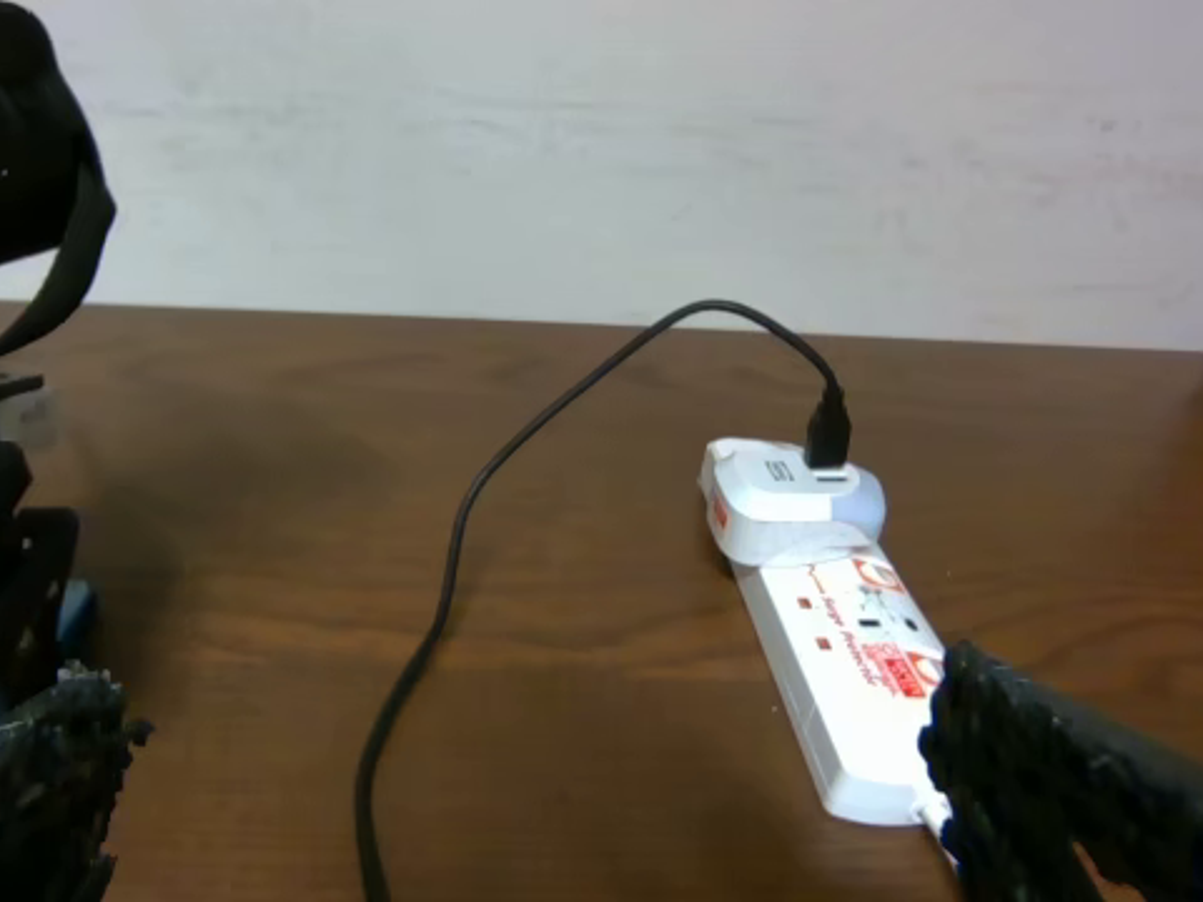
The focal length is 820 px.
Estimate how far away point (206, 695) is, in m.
0.302
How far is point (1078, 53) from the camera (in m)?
0.512
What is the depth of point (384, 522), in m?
0.397
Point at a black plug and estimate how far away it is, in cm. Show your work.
Position in the image: (830, 422)
Opposite edges: (824, 466), (834, 386)
Apparent size = sqrt((834 - 824)^2 + (466 - 386)^2) = 81 px
Real size ≈ 3.3 cm
Distance from the camera = focal length * real size / apparent size = 820 * 3.3 / 81 = 33.4 cm
